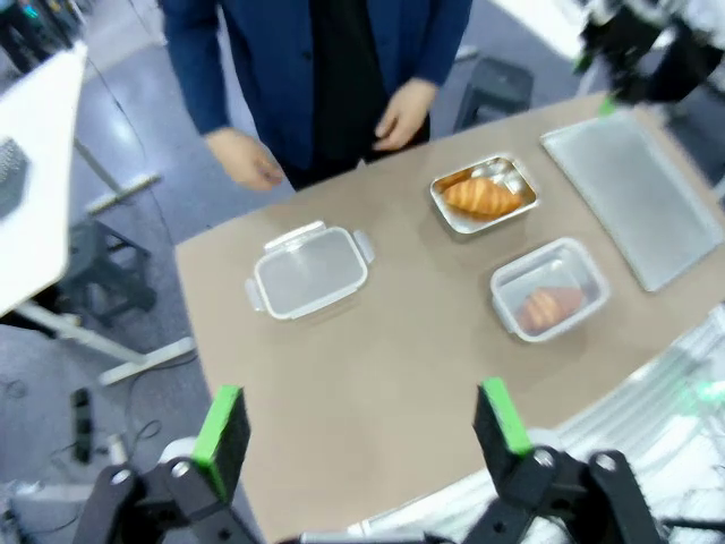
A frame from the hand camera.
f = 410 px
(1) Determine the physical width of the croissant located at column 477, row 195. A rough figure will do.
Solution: 66 millimetres
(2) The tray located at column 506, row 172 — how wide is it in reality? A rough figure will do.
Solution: 122 millimetres
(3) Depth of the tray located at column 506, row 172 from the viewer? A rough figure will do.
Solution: 752 millimetres
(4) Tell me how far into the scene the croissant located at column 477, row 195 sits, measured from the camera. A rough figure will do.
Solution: 716 millimetres
